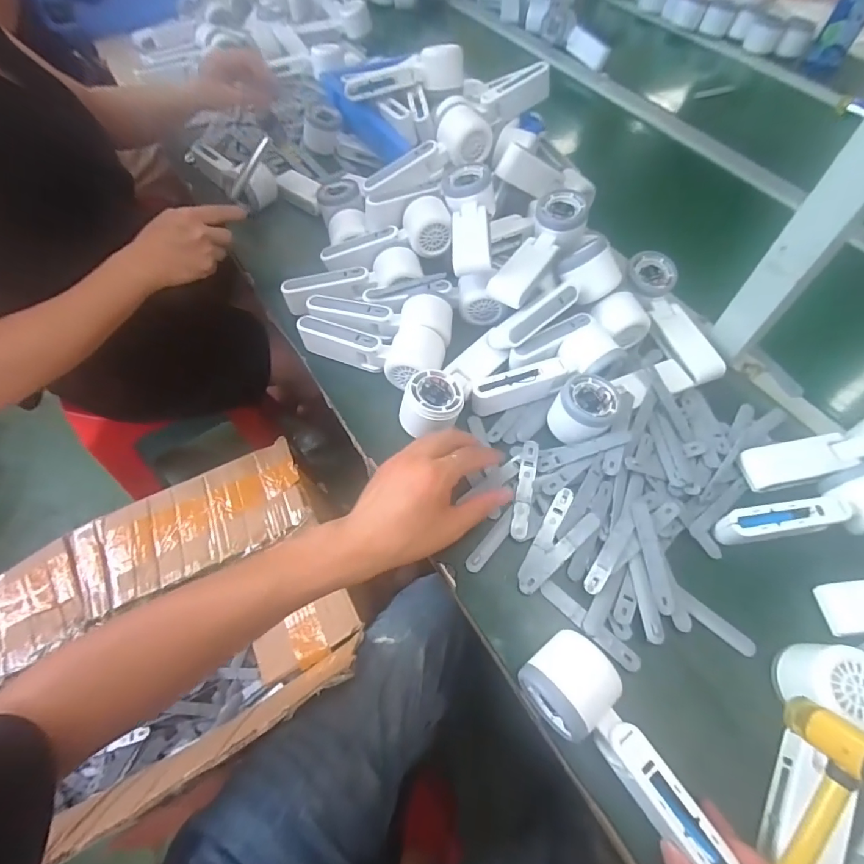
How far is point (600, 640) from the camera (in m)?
0.386
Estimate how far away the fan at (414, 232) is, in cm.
56.2
